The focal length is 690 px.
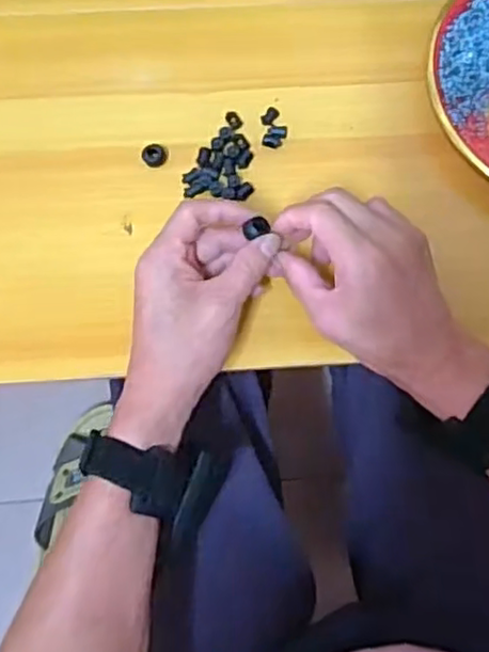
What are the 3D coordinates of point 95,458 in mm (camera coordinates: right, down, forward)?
(-84, 71, 424)

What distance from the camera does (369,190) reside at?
0.50m

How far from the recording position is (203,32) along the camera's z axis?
549mm

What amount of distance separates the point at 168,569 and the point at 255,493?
2.96 inches

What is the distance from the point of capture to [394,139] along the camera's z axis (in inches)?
19.41

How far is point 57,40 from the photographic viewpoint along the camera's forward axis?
1.777 feet

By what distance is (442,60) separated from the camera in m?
0.49

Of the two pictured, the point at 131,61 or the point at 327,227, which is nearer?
the point at 327,227

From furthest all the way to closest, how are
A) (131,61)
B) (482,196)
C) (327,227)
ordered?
(131,61) → (482,196) → (327,227)

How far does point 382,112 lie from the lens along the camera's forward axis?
49.8 cm

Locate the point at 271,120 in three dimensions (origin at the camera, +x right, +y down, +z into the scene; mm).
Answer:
(21, -158, 508)

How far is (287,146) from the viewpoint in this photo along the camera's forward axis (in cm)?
50.5

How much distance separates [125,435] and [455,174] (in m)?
0.29

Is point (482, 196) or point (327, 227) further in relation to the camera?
point (482, 196)

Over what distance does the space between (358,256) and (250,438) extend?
0.20 m

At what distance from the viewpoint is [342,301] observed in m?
0.42

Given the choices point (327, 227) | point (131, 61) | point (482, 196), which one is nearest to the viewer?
point (327, 227)

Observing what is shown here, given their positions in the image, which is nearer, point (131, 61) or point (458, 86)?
point (458, 86)

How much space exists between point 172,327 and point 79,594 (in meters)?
0.14

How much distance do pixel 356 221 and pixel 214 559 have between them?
0.26 metres

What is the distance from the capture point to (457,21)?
0.49 m

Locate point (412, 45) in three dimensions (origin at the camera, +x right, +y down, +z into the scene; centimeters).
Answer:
(13.1, -21.8, 49.7)

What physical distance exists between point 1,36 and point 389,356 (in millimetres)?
396
